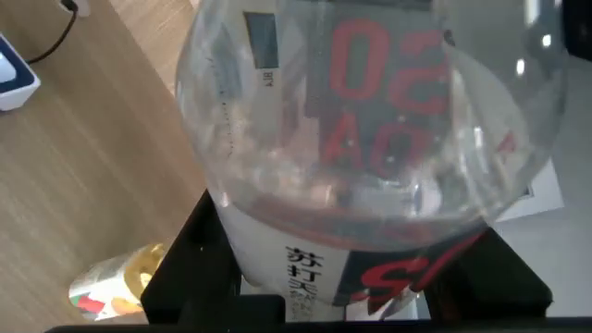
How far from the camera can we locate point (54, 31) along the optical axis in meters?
0.441

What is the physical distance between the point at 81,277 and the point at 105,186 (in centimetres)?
13.0

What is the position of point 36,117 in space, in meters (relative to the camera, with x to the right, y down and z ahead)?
(-0.337, -0.063, 0.390)

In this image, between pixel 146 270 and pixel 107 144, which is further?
pixel 107 144

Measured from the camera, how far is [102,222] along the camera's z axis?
42.6 cm

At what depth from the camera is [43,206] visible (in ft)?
1.214

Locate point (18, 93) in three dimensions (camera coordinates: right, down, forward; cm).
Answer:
(-33.3, -8.6, 36.0)

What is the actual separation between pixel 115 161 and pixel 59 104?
10.4 cm

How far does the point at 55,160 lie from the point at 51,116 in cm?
6.3

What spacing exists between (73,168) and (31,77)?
0.401 ft

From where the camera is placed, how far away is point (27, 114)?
1.252 ft

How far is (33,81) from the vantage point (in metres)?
0.367

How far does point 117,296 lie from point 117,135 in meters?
0.253

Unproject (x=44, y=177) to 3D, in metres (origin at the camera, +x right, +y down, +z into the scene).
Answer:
(-0.317, 0.015, 0.378)

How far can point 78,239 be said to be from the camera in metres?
0.395

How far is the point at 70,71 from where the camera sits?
44.4cm

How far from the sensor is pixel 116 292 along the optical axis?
336 millimetres

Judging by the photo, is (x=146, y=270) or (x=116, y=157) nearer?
(x=146, y=270)

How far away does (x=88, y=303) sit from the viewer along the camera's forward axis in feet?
1.190

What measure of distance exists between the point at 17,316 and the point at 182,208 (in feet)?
0.854
